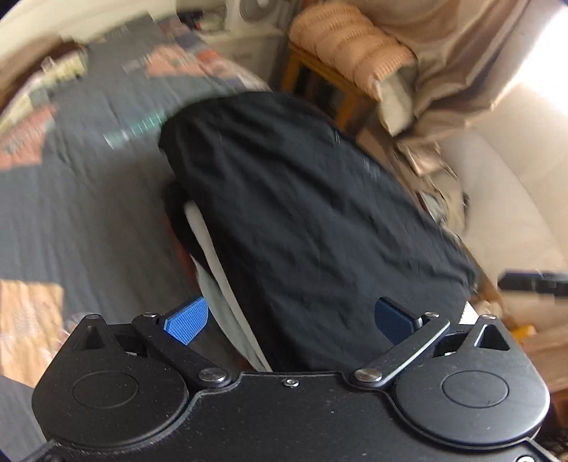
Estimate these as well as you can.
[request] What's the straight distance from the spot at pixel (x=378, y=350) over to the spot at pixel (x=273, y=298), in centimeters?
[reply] 12.8 cm
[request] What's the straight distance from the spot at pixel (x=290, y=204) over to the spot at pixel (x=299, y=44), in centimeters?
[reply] 74.6 cm
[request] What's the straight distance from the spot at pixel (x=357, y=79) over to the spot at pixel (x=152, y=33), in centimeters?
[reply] 82.2 cm
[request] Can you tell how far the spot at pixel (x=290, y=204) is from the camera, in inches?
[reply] 12.1 in
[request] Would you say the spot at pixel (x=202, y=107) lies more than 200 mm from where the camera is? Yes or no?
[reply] Yes
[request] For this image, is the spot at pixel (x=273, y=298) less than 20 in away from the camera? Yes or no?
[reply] Yes
